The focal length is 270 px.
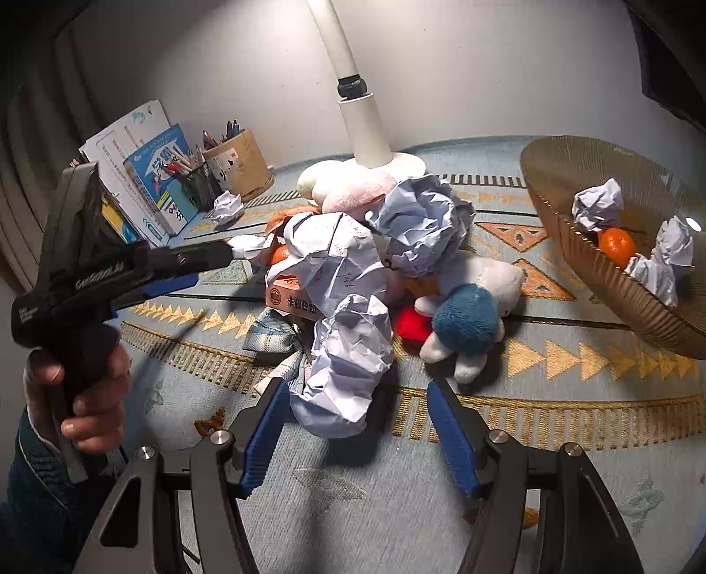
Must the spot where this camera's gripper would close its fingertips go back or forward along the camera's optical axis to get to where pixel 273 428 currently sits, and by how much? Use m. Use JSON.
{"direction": "back", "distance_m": 0.036}

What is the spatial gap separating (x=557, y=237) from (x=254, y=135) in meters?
0.50

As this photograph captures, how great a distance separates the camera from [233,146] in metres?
0.35

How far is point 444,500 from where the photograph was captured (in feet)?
0.37

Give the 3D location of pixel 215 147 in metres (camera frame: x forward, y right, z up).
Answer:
(0.344, -0.230, 0.269)

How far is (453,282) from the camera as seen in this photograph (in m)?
0.15

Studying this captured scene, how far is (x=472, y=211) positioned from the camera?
0.496 feet

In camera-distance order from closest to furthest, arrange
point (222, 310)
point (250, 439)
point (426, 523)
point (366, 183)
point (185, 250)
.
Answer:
point (250, 439) → point (426, 523) → point (185, 250) → point (366, 183) → point (222, 310)

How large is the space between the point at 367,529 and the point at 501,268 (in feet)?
0.56

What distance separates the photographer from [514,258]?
7.70 inches

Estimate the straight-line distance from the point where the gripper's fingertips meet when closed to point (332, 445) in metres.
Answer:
0.05

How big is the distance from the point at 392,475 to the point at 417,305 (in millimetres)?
98

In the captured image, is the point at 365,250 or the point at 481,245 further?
the point at 481,245

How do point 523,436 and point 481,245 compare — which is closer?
point 523,436

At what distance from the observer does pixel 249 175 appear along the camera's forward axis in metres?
0.40

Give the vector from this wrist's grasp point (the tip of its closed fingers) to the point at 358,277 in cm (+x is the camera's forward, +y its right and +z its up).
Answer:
(2.4, 0.0, 5.6)

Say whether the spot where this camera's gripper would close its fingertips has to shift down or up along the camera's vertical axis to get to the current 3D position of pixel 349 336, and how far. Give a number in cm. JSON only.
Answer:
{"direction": "up", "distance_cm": 2.5}

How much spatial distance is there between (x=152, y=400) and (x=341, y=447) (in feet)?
0.68

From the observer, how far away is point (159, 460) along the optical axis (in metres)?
0.06

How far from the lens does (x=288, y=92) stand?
0.32 m

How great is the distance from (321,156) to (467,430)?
47.1 centimetres

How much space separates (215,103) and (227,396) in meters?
0.52

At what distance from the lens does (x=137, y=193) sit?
1.204 ft

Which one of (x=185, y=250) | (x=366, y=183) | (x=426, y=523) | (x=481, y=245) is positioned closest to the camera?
(x=426, y=523)

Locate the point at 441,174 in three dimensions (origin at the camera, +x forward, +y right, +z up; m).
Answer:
(0.308, 0.110, 0.178)

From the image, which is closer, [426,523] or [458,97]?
[426,523]

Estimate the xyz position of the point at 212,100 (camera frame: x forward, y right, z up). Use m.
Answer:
(0.346, -0.275, 0.403)
